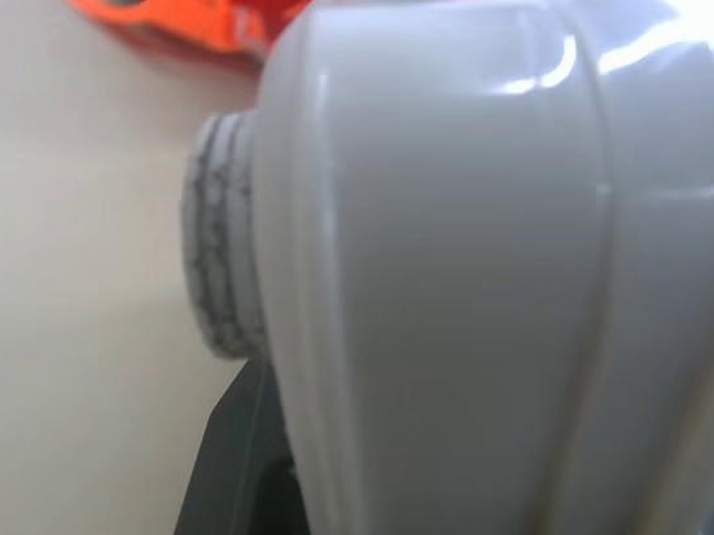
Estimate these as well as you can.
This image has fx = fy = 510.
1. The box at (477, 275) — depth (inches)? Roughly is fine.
About 2in from the camera.
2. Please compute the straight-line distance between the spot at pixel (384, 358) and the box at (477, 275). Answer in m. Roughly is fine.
Roughly 0.01m.
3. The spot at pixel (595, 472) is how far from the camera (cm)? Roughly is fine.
That's 5cm.
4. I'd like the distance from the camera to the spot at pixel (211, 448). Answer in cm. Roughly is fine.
Somewhere near 6cm.
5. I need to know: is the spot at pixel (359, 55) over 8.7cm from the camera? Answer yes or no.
No
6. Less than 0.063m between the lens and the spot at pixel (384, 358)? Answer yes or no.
Yes
